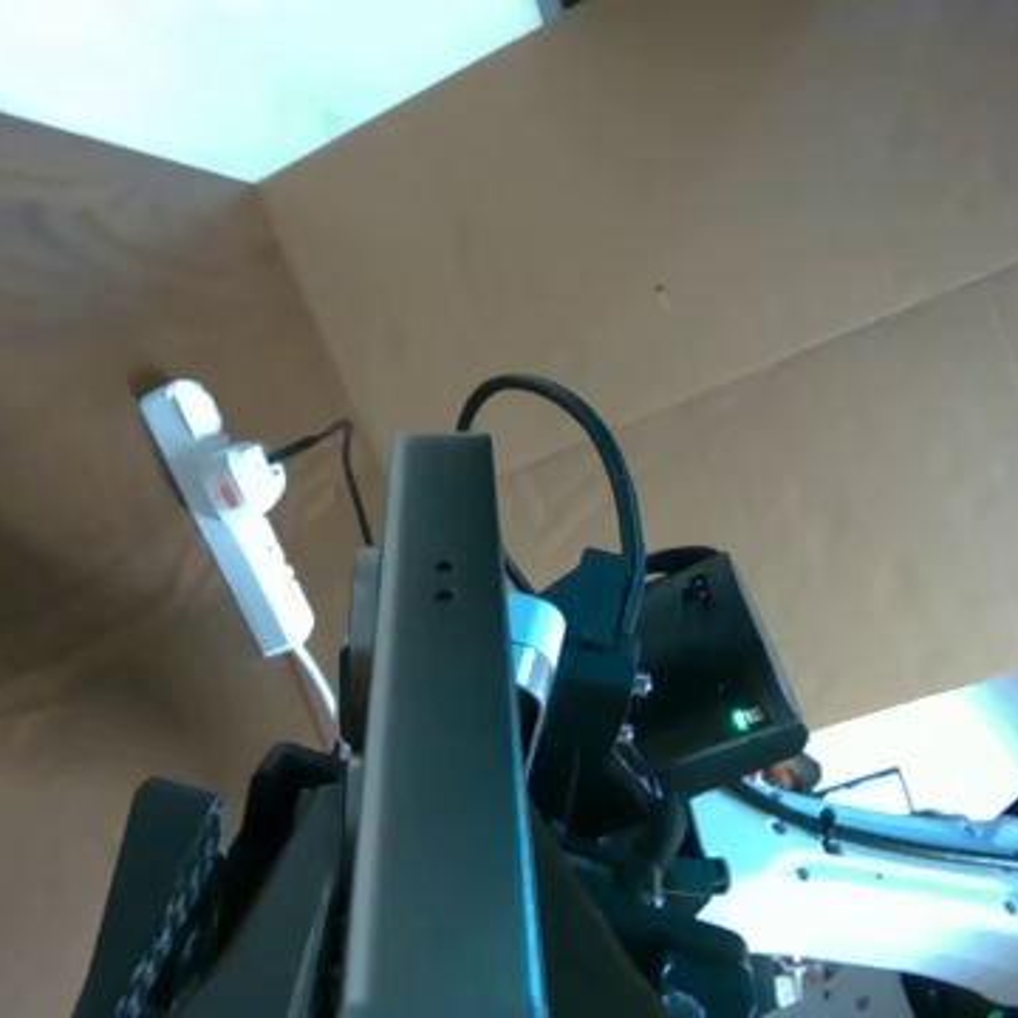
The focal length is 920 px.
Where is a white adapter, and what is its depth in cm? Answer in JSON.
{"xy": [227, 479], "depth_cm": 62.5}
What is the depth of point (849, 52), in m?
0.861
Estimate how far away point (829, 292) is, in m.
0.918
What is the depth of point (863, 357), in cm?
92.7
